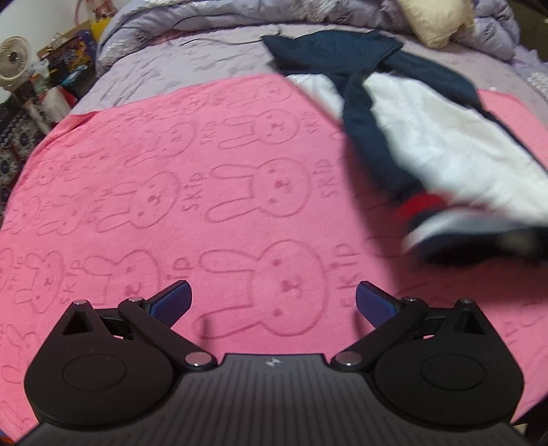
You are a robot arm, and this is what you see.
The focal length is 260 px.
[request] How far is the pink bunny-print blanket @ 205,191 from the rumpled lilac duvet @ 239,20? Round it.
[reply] 78 cm
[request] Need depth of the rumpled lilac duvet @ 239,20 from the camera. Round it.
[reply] 67 cm
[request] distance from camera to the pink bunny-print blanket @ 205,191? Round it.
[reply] 25 cm
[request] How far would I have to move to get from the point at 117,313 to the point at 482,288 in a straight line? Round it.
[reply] 24 cm
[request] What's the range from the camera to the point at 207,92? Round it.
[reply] 40 cm
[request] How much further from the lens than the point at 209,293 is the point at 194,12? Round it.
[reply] 44 cm
